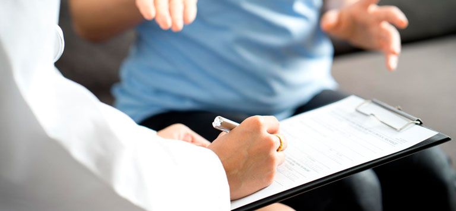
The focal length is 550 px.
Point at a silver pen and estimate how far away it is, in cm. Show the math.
Location: (224, 124)
Edges: (212, 122), (237, 126)
Size in pixels = √((237 - 212)² + (126 - 122)²) = 25 px
True size ≈ 3.2 cm
Distance = focal length · true size / size in pixels = 550 · 3.2 / 25 = 70.4 cm
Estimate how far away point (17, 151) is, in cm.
58.6
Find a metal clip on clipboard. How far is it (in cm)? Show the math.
Location: (392, 110)
Edges: (358, 105), (421, 124)
Size in pixels = √((421 - 358)² + (124 - 105)²) = 66 px
True size ≈ 9.5 cm
Distance = focal length · true size / size in pixels = 550 · 9.5 / 66 = 79.2 cm
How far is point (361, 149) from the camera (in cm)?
73.1
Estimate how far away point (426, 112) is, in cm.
120.4
